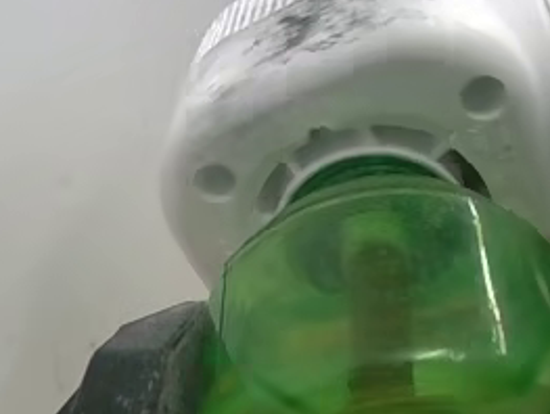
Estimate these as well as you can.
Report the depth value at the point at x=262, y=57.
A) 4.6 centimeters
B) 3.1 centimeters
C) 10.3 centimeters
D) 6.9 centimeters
C) 10.3 centimeters

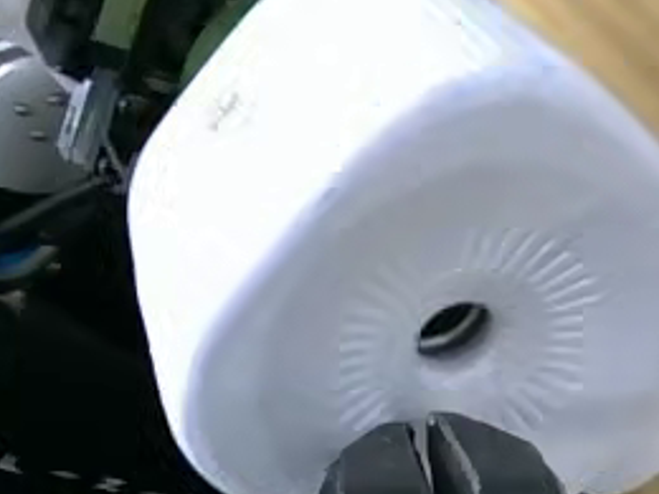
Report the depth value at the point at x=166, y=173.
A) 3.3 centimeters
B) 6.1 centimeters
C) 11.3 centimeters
C) 11.3 centimeters

